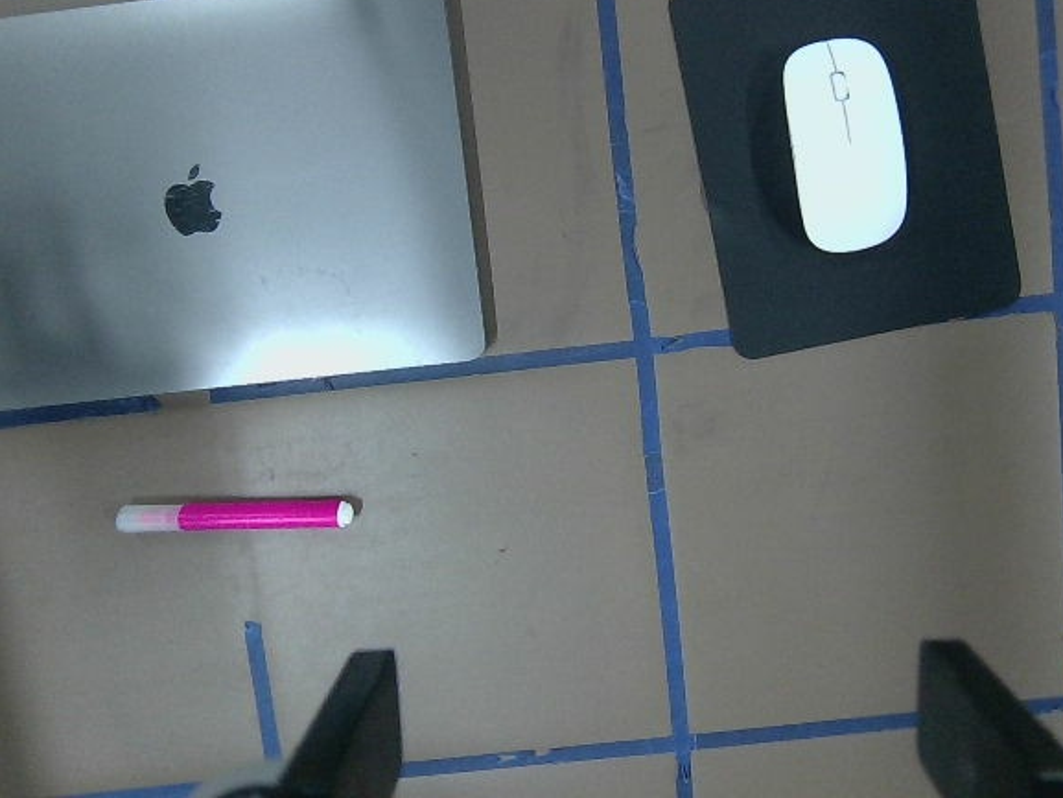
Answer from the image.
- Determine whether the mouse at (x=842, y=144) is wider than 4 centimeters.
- yes
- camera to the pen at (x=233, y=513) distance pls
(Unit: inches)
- 19.3 inches
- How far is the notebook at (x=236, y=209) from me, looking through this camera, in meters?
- 0.480 meters
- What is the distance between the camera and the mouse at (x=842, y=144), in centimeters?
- 45.4 centimeters
